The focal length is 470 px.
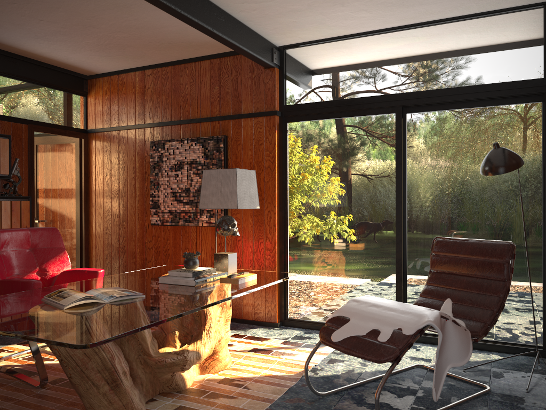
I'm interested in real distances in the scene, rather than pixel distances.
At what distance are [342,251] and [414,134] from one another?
1.15m

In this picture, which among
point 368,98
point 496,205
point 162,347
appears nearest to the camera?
point 162,347

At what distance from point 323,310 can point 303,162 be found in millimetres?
1331

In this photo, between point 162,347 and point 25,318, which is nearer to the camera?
point 25,318

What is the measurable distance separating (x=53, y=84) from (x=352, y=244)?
11.5 feet

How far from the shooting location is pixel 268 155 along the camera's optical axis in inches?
171

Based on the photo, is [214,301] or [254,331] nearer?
[214,301]

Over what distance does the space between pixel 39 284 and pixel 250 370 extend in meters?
1.46

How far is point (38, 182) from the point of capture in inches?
217

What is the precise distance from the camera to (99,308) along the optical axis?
2225 millimetres

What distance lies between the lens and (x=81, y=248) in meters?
5.36

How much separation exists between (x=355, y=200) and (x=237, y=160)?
1.20m

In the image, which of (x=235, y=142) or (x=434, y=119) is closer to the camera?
(x=434, y=119)

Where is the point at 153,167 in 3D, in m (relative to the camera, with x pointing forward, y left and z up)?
(4.85, 1.22, 0.38)

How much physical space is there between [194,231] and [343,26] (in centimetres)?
235

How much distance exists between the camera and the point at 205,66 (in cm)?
465

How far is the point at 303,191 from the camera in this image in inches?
168

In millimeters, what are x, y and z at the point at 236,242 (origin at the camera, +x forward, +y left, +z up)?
(4496, 347, -352)

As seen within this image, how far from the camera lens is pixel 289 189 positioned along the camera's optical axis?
4.34 m

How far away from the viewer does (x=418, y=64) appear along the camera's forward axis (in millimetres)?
3825

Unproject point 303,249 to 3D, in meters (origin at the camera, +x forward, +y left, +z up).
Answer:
(4.28, -0.28, -0.40)

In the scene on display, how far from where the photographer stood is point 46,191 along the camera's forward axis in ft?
17.9

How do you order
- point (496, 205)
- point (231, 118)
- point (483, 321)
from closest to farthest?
point (483, 321) → point (496, 205) → point (231, 118)
